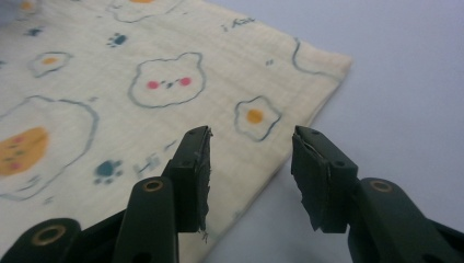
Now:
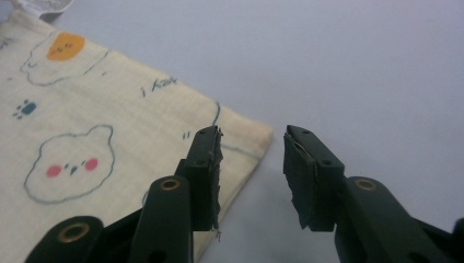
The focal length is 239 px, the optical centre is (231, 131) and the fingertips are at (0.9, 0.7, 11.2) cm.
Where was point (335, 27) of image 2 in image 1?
out of view
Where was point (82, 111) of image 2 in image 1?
[170, 41]
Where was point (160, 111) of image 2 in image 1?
[243, 43]
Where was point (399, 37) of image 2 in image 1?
out of view
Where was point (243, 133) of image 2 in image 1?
[324, 60]
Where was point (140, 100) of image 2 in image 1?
[223, 34]
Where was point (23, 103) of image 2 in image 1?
[114, 36]
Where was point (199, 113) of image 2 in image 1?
[280, 45]
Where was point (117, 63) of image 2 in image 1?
[196, 5]
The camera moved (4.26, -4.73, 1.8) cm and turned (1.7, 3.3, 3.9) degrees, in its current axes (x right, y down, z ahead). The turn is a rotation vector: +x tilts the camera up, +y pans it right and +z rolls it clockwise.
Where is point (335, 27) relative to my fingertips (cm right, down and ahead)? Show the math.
In image 1: out of view, so can't triangulate
Depth by eye ≈ 19.0 cm
Right of the camera = (x - centre x) × depth / focal length = (335 - 231) × 19.0 / 239 = 8.3 cm
Down from the camera = (y - centre y) × depth / focal length = (27 - 131) × 19.0 / 239 = -8.3 cm
Offset = (right, down, depth) - fingertips = (8.3, -8.3, 19.0) - (0.9, 0.7, 11.2) = (7.4, -9.0, 7.8) cm
Between the fingers? no
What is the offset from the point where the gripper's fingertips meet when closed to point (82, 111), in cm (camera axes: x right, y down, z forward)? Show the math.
In image 1: (170, 41)
Lens distortion: small
Corrected for the turn = (170, 41) rotated by (-1.7, -3.3, -3.9) degrees = (150, 52)
Parallax in x = 150 - 82 = 68 px
Pixels from centre = 150 - 231 = -81 px
Depth = (focal length × move right - pixels from centre × move ahead) / parallax = (239 × 4.26 - (-81) × 1.8) / 68 = (1018.14 - (-145.8)) / 68 = 1163.94 / 68 = 17.1 cm
Right of the camera = (x - centre x) × depth / focal length = (82 - 231) × 17.1 / 239 = -10.7 cm
Down from the camera = (y - centre y) × depth / focal length = (111 - 131) × 17.1 / 239 = -1.4 cm
Offset = (right, down, depth) - fingertips = (-10.7, -1.4, 17.1) - (0.9, 0.7, 11.2) = (-11.6, -2.1, 5.9) cm
Between the fingers? no
